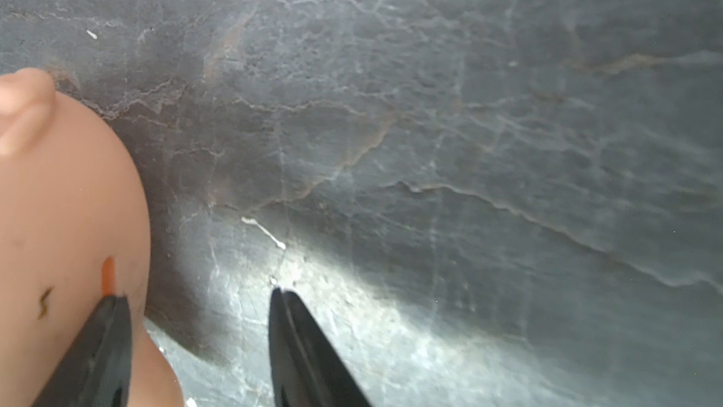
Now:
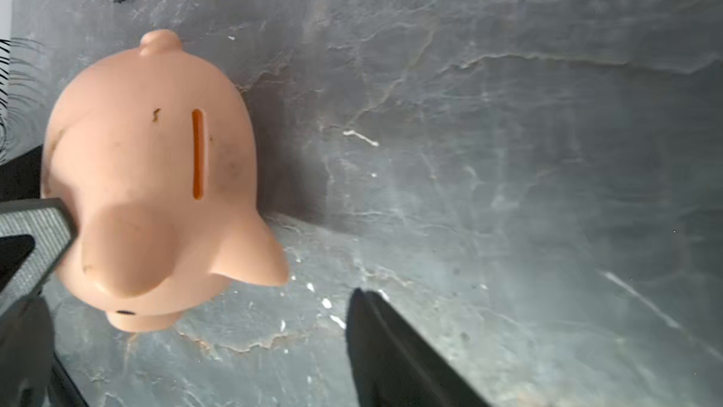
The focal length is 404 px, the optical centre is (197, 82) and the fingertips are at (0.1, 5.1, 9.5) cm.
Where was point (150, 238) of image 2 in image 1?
out of view
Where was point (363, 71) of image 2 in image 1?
[281, 150]
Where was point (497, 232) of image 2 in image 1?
[411, 386]
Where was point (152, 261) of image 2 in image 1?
out of view
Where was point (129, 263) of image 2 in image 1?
out of view
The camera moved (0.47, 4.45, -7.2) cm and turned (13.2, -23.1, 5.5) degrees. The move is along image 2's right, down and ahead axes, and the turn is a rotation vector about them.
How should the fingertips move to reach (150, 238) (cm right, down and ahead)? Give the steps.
Same point in image 1: out of view, so can't triangulate
Estimated depth ≈ 13.7 cm
Right of the camera ≈ -1.6 cm
Down from the camera ≈ 4.9 cm
Offset = (right, down, depth) − fingertips = (-1.6, 4.9, 13.7) − (0.1, 5.1, 9.5) = (-1.7, -0.2, 4.2) cm
Is that point where the fingertips would close? no
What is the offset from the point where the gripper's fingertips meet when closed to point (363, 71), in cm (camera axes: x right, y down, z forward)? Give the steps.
Same point in image 1: (281, 150)
Lens distortion: small
Corrected for the turn = (281, 150) rotated by (-13.2, 23.1, -5.5) degrees = (508, 258)
Parallax in y = 258 − 71 = 187 px
Pixels from centre = 258 − 82 = 176 px
Depth = (focal length × move down − pixels from centre × move ahead) ÷ parallax = (404 × 4.45 − 176 × (-7.2)) ÷ 187 = (1797.8 − (-1267.2)) ÷ 187 = 3065 ÷ 187 = 16.4 cm
Right of the camera = (x − centre x) × depth ÷ focal length = (363 − 197) × 16.4 ÷ 404 = 6.7 cm
Down from the camera = (y − centre y) × depth ÷ focal length = (71 − 82) × 16.4 ÷ 404 = -0.4 cm
Offset = (right, down, depth) − fingertips = (6.7, -0.4, 16.4) − (0.1, 5.1, 9.5) = (6.6, -5.5, 6.9) cm
Is that point where the fingertips would close? no
